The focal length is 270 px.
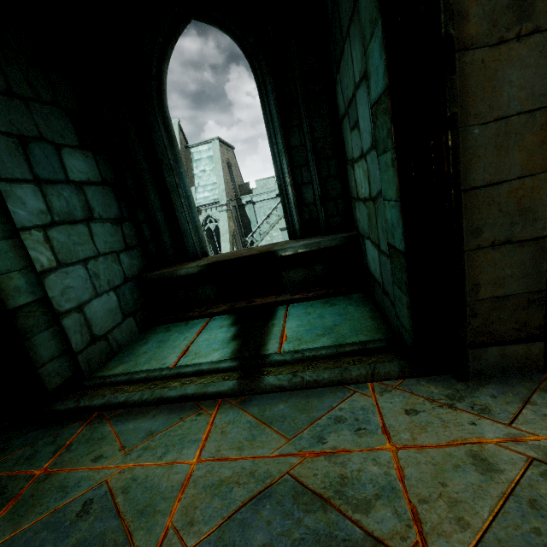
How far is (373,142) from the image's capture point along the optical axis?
6.39ft

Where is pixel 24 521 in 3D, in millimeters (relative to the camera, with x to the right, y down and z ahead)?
(-1358, 1353, 1490)

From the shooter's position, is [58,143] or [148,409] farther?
[58,143]

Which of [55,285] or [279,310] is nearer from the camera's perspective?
[55,285]

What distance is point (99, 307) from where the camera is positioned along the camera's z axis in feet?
10.2

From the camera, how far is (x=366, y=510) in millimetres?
1186

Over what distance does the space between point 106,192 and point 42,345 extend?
2011 millimetres

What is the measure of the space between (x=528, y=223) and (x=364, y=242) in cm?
162

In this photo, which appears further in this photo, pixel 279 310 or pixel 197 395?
pixel 279 310

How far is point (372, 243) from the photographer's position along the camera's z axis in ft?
8.58

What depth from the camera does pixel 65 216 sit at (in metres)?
2.89

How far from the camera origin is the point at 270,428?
5.68 feet

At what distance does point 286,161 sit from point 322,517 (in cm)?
351

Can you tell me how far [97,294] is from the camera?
3.12 metres

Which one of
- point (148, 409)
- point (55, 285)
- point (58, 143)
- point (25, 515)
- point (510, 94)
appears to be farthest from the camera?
point (58, 143)

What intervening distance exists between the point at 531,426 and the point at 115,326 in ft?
12.3

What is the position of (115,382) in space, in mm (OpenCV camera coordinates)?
(-1513, 1046, 2625)

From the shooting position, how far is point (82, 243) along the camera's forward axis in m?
3.05

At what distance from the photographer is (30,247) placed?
8.16 ft

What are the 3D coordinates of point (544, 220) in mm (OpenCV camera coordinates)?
(1455, -283, 1471)

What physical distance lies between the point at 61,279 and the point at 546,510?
145 inches

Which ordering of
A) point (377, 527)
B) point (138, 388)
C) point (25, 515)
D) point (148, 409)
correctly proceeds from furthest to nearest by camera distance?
point (138, 388)
point (148, 409)
point (25, 515)
point (377, 527)

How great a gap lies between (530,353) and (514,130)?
1302 mm
